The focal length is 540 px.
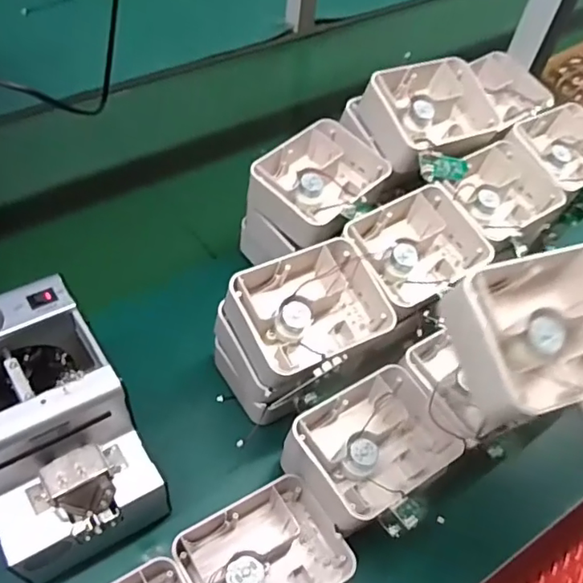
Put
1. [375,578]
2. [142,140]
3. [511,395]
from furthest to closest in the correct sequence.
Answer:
1. [142,140]
2. [375,578]
3. [511,395]

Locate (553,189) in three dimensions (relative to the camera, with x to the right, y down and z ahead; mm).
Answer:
(278, -102, 629)

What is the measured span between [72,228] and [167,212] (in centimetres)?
12.2

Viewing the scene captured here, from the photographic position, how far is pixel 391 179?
0.611 metres

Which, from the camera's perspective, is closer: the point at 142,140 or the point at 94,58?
the point at 142,140

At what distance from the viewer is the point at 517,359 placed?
1.189 ft

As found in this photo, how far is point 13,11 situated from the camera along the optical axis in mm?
967

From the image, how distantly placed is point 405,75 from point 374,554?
489mm

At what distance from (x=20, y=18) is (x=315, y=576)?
1.006 metres

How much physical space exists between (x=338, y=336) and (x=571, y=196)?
328mm

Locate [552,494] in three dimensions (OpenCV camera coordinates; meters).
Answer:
(0.247, 0.196, 0.509)

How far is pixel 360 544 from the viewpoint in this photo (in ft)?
1.504

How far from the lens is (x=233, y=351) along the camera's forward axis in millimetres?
498

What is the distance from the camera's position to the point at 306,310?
0.472 metres

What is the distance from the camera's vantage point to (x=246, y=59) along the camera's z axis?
0.993m

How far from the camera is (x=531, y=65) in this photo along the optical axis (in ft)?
2.409

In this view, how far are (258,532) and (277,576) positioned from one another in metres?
0.040

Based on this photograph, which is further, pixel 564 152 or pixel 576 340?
pixel 564 152

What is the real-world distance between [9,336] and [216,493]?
225 millimetres

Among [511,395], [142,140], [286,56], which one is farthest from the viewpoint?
[286,56]

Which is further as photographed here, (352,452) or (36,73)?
(36,73)

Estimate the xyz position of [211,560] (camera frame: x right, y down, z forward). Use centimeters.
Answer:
(-6.9, 23.1, 43.1)

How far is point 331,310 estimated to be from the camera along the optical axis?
51.2cm
